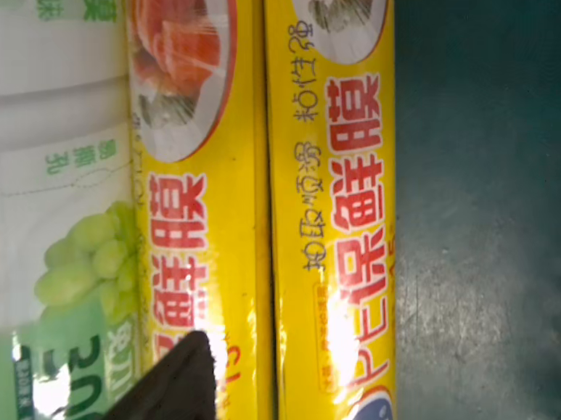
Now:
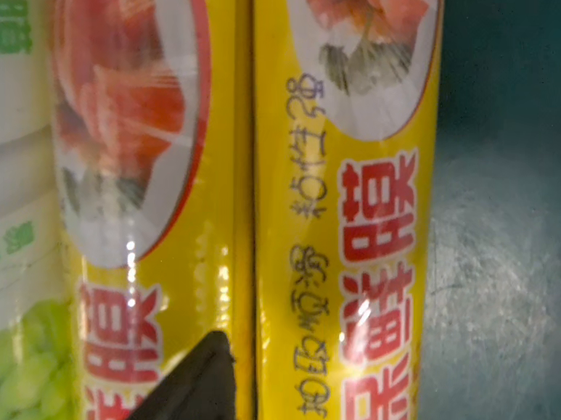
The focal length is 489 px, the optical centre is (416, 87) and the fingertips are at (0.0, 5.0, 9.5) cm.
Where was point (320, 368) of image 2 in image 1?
[318, 233]
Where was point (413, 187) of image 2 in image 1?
[378, 101]
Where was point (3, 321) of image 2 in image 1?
[97, 208]
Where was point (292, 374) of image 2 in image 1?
[299, 240]
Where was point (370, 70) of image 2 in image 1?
[342, 15]
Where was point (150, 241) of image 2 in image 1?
[198, 142]
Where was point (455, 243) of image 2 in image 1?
[423, 171]
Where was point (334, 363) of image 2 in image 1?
[328, 228]
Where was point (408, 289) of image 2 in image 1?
[379, 177]
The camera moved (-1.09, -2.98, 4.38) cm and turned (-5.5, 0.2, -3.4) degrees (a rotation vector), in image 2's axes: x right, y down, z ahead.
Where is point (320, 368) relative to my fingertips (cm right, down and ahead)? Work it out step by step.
In image 1: (318, 233)
Lens distortion: small
Corrected for the turn = (318, 233) rotated by (5.5, -0.2, 3.4) degrees = (312, 177)
Parallax in y = 177 - 368 = -191 px
Pixels from centre = 177 - 87 = 90 px
Depth = (focal length * move down - pixels from centre * move ahead) / parallax = (489 * (-2.98) - 90 * 4.38) / (-191) = (-1457.22 - 394.2) / (-191) = -1851.42 / (-191) = 9.7 cm
Right of the camera ≈ -1.9 cm
Down from the camera ≈ 5.2 cm
Offset = (right, down, depth) - fingertips = (-1.9, 5.2, 9.7) - (0.0, 5.0, 9.5) = (-1.9, 0.2, 0.2) cm
Would the fingertips close on that exact spot? yes
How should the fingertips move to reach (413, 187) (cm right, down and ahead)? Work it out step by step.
In image 1: (378, 101)
Lens distortion: small
Corrected for the turn = (378, 101) rotated by (5.5, -0.2, 3.4) degrees = (377, 52)
Parallax in y = 52 - 187 = -135 px
Pixels from centre = 52 - 87 = -35 px
Depth = (focal length * move down - pixels from centre * move ahead) / parallax = (489 * (-2.98) - (-35) * 4.38) / (-135) = (-1457.22 - (-153.3)) / (-135) = -1303.92 / (-135) = 9.7 cm
Right of the camera = (x - centre x) * depth / focal length = (413 - 416) * 9.7 / 489 = -0.1 cm
Down from the camera = (y - centre y) * depth / focal length = (187 - 87) * 9.7 / 489 = 2.0 cm
Offset = (right, down, depth) - fingertips = (-0.1, 2.0, 9.7) - (0.0, 5.0, 9.5) = (-0.1, -3.0, 0.2) cm
Would the fingertips close on that exact spot? no
